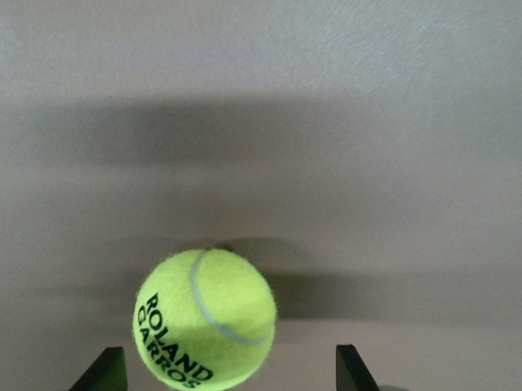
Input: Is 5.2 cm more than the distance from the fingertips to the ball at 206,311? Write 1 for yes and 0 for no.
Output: 1
